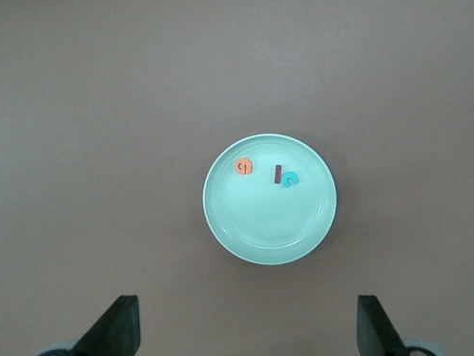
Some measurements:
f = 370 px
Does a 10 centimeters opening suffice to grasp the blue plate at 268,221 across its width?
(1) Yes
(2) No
(2) No

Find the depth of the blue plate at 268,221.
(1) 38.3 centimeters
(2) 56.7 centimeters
(2) 56.7 centimeters

